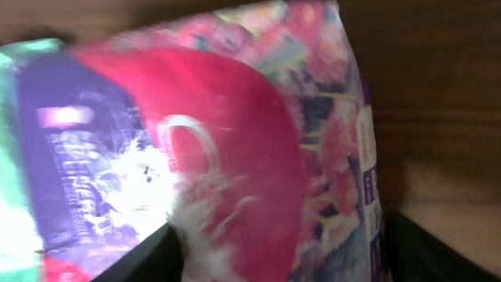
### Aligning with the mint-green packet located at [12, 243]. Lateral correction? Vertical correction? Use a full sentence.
The horizontal and vertical correction to target the mint-green packet located at [12, 243] is 12.0 cm left and 3.2 cm down.

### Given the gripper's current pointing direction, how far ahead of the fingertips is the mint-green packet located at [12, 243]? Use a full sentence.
Looking down the gripper's axis, the fingertips are behind the mint-green packet located at [12, 243] by 2.9 cm.

